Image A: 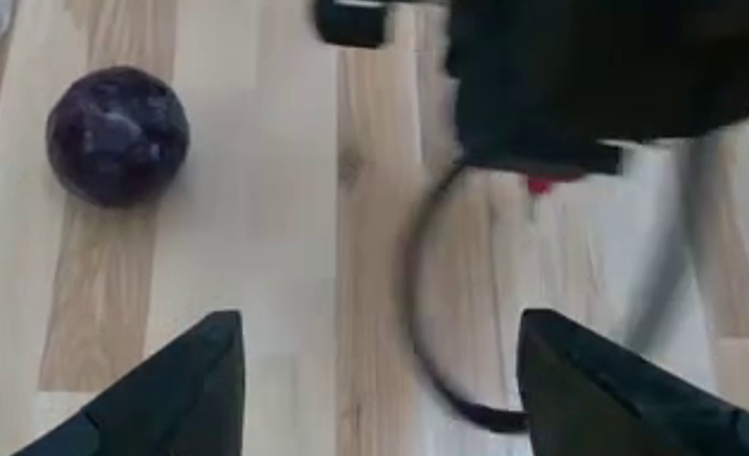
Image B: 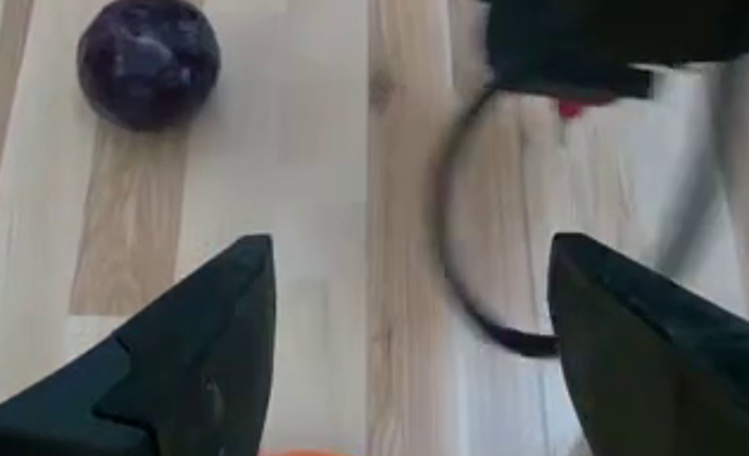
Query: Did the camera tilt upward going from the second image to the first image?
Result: yes
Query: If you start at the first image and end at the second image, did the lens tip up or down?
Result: down
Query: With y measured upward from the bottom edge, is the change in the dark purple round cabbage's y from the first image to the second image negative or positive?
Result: positive
